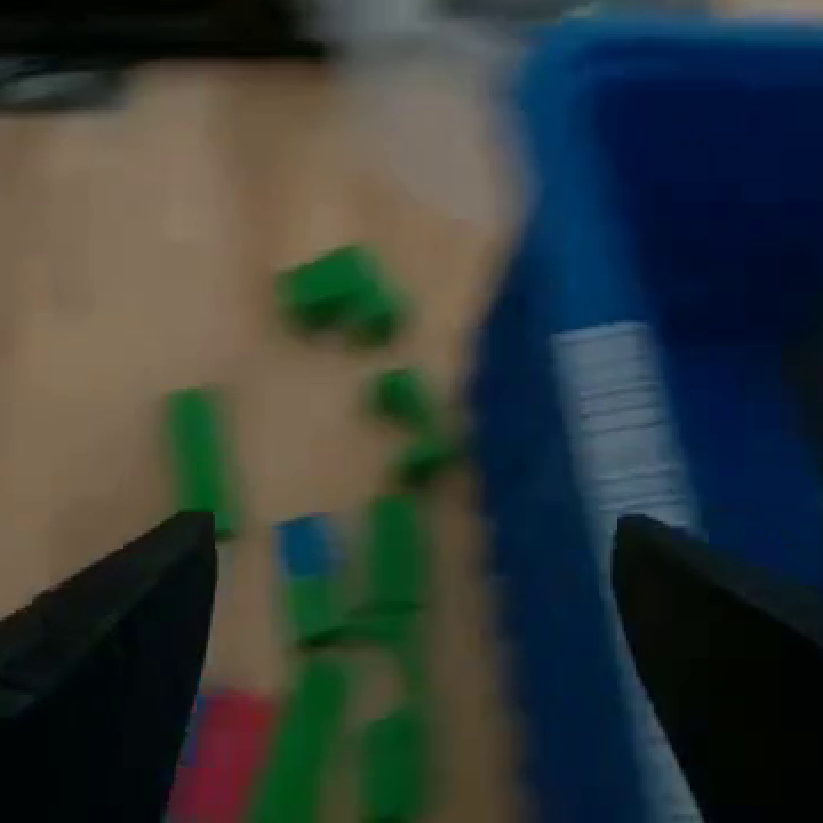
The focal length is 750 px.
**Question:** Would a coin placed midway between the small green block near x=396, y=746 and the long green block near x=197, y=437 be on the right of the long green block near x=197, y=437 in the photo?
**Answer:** yes

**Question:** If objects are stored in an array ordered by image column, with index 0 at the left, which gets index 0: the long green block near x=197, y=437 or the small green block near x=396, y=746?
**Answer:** the long green block

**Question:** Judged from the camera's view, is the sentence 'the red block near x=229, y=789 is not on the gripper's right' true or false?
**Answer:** true

